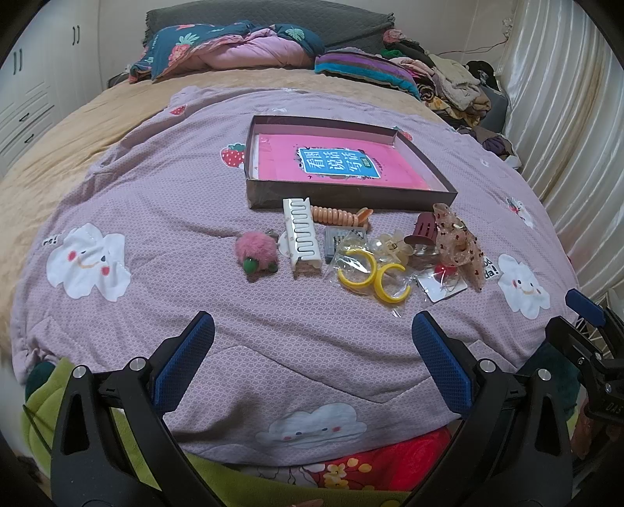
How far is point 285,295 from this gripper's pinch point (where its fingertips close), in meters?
0.08

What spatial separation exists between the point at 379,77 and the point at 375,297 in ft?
4.26

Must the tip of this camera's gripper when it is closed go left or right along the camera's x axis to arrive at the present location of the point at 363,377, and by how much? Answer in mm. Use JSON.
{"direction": "right", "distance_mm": 43}

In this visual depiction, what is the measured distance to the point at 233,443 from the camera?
15.5cm

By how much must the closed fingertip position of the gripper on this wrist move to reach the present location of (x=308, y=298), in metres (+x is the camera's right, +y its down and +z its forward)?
(-0.002, 0.009, 0.079)

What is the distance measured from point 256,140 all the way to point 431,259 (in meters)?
0.34

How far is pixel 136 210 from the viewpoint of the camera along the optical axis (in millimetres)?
245

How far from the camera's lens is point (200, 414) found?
13.8 cm

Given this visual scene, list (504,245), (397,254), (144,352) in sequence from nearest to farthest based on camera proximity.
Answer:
1. (144,352)
2. (397,254)
3. (504,245)

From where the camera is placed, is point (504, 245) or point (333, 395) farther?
point (504, 245)

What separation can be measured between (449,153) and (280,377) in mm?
624

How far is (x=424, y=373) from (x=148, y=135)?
0.57 meters

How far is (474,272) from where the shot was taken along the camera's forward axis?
0.24 metres

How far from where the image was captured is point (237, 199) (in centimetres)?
28.4

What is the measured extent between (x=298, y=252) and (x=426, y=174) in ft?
1.01

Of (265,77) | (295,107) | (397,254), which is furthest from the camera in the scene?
(265,77)

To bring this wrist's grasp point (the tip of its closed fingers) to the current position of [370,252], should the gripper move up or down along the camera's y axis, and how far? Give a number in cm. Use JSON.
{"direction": "up", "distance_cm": 3.1}

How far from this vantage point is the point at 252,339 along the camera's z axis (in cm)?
17.7

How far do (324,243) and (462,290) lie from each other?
17.4cm

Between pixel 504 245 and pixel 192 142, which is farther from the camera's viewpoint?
pixel 192 142

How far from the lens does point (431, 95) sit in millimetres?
1357

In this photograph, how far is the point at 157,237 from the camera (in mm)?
224

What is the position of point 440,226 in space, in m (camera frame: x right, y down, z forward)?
(0.153, -0.027, 0.255)

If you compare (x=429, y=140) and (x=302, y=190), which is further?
(x=429, y=140)

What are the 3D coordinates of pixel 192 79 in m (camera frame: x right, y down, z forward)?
(-0.562, -0.796, 0.821)

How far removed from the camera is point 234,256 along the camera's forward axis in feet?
0.75

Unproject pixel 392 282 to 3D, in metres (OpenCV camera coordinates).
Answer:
(0.081, 0.034, 0.229)
